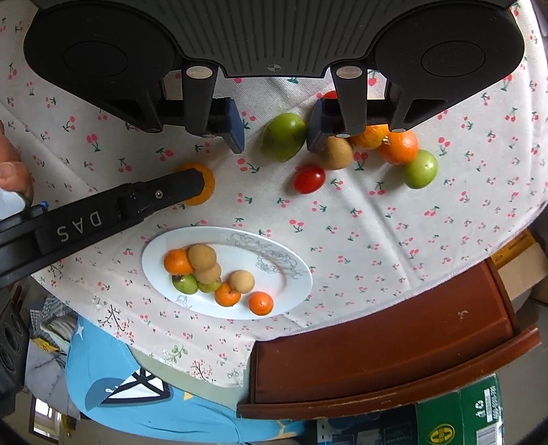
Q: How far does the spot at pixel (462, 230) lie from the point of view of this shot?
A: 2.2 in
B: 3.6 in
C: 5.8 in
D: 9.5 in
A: D
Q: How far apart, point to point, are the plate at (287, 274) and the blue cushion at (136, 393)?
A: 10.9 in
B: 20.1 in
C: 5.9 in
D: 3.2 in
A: A
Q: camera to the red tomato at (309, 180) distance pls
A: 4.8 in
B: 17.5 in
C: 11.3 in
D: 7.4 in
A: D
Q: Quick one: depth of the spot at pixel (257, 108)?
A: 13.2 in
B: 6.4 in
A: B
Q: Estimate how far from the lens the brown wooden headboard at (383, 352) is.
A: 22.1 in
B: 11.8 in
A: B
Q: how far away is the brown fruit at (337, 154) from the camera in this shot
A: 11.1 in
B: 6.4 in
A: B
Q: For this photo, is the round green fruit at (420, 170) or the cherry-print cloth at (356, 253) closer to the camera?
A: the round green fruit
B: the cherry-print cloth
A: A
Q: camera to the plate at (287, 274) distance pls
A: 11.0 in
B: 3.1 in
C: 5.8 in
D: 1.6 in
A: A
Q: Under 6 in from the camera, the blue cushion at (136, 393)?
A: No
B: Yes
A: A
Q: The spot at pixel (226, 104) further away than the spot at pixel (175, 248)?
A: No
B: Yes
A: A
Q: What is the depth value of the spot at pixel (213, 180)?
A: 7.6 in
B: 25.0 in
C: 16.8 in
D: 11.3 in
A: A
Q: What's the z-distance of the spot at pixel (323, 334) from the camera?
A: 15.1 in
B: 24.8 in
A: A
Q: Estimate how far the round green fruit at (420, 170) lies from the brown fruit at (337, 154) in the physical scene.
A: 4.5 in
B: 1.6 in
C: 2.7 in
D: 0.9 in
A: C
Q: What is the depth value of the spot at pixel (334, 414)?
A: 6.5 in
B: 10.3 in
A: B
